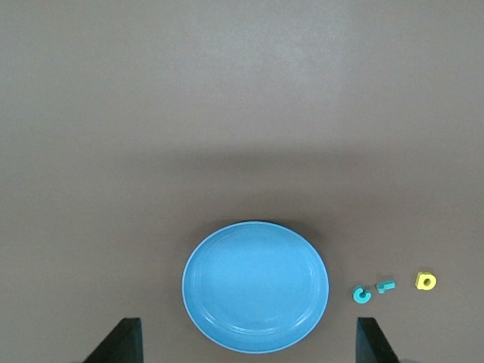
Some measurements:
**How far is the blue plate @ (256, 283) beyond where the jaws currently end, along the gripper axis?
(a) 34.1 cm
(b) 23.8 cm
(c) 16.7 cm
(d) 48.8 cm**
a

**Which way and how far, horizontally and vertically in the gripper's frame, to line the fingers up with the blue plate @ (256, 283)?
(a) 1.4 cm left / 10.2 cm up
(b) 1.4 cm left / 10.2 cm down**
b

